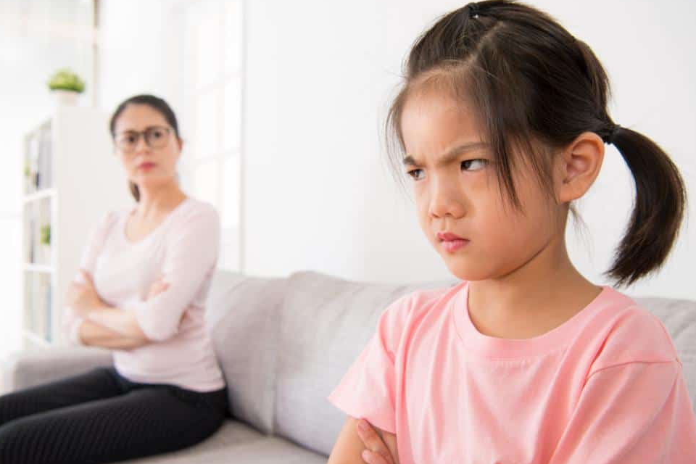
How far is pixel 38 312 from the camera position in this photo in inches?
135

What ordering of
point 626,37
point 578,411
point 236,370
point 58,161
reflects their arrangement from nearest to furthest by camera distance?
point 578,411
point 626,37
point 236,370
point 58,161

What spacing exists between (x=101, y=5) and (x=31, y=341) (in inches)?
90.7

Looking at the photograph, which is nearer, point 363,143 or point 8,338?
point 363,143

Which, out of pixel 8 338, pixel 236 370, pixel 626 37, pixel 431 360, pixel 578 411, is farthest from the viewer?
pixel 8 338

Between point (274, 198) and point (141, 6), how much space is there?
189 centimetres

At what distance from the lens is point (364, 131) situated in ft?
6.00

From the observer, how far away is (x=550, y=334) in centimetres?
67

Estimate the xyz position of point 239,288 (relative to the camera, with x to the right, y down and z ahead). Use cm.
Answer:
(-35, 18, 189)

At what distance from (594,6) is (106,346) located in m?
1.48

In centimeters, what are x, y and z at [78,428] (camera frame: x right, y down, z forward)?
(-61, 45, 133)

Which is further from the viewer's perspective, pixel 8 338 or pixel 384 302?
pixel 8 338

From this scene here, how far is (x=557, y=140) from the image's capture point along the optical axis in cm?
66

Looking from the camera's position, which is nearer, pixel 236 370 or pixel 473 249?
pixel 473 249

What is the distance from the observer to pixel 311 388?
1.42 metres

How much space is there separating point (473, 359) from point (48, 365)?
1.60 m

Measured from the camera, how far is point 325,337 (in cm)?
143

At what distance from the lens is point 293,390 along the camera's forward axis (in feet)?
4.89

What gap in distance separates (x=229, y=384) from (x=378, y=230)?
0.63 m

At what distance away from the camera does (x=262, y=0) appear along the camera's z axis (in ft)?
7.79

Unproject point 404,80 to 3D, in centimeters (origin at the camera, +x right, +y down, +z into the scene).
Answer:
(7, -20, 77)

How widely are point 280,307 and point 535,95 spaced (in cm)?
115

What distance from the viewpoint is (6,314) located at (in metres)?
3.81
